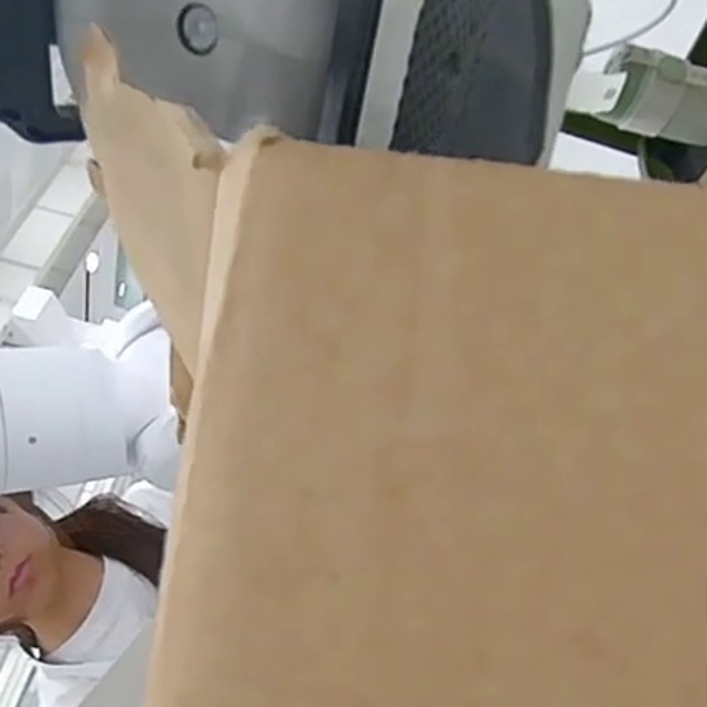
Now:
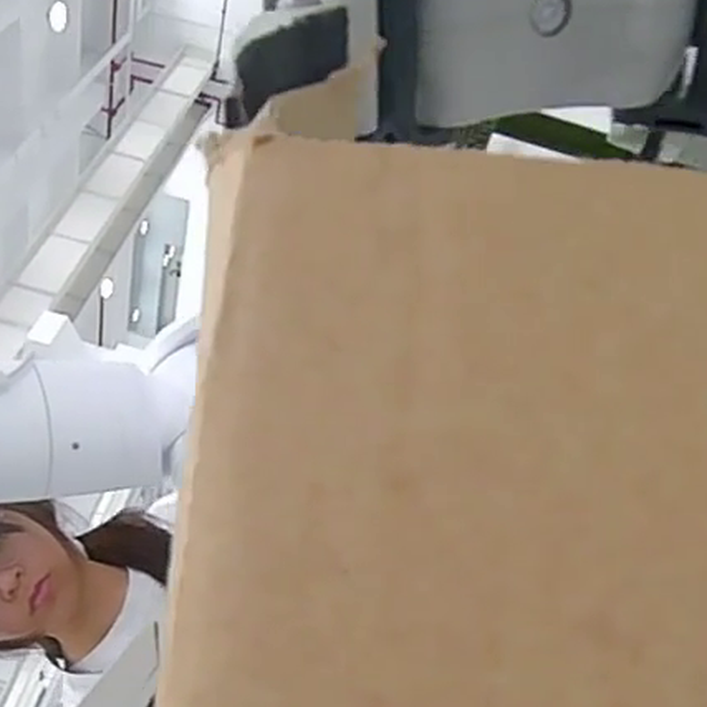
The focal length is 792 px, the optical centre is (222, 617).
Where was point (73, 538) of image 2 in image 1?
[51, 523]
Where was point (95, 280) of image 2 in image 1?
[80, 254]
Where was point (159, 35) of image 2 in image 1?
hidden
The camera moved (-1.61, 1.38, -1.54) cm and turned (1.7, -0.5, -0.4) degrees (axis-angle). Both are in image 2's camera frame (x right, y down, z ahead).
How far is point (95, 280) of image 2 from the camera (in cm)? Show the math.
Same point in image 1: (80, 254)
Lens distortion: small
With the camera's turn undone = (80, 254) rotated by (-1.7, 0.5, 0.4) degrees = (91, 282)
Disparity in x = 91 - 95 = -4 px, too small to triangulate
Depth by eye ≈ 599.5 cm
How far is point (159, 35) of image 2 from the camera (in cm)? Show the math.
Same point in image 1: hidden, so can't triangulate
Depth by eye ≈ 639.0 cm
